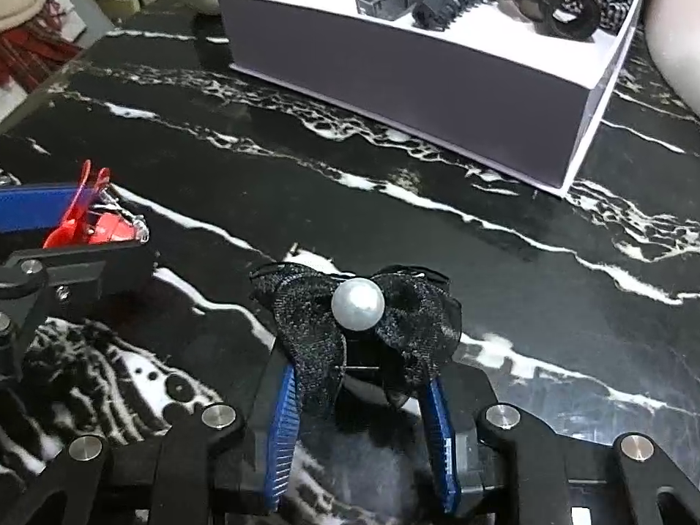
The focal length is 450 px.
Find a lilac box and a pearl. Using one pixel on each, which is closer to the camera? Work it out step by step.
Lilac box: at (489, 88), depth ≈ 17.9 cm
Pearl: at (359, 304), depth ≈ 9.2 cm
Depths: 9.2 < 17.9
Answer: pearl
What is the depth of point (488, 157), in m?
0.205
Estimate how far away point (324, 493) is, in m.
0.121
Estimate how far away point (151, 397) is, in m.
0.145
